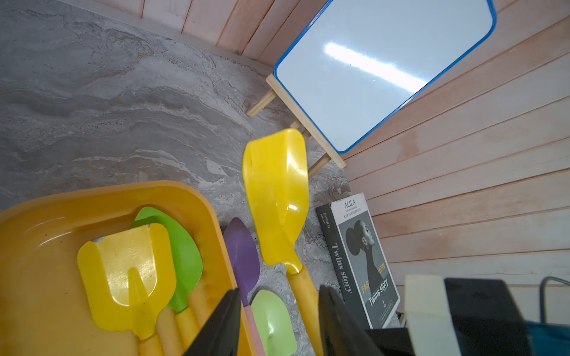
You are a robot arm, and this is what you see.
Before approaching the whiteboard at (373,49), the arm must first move 5.9 inches right and 4.8 inches up.
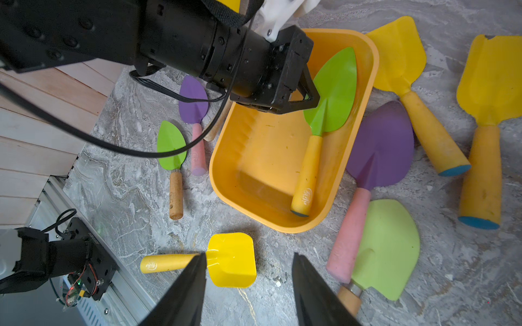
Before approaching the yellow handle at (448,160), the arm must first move 8.1 inches right and 0.1 inches up.
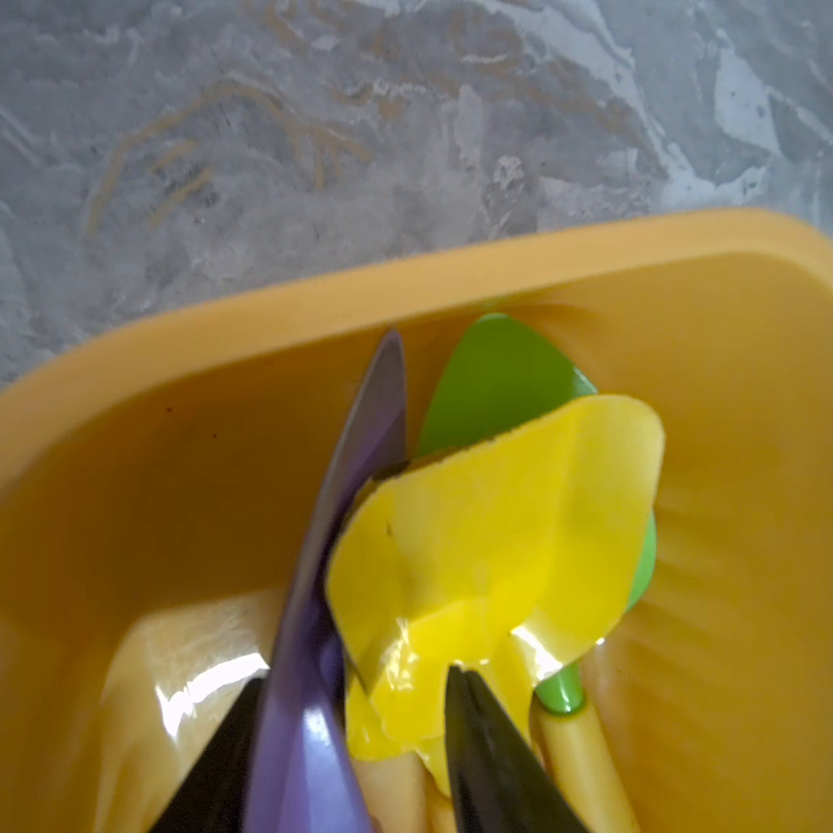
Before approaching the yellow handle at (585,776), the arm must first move 2.4 inches right and 2.0 inches down.
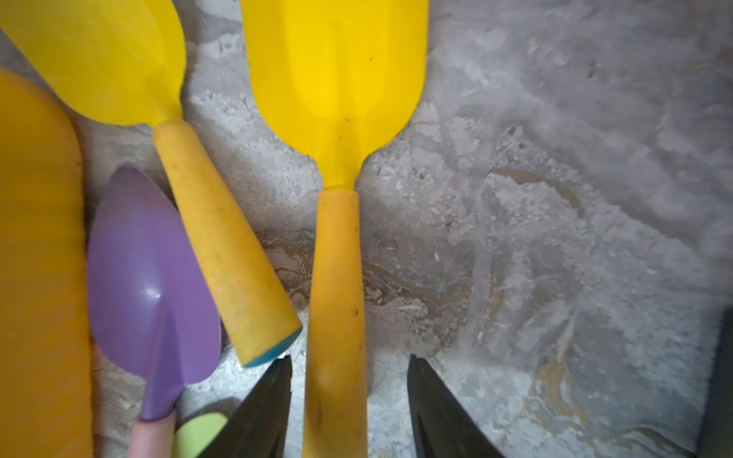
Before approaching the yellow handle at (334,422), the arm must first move 0.3 inches left and 0.3 inches down.
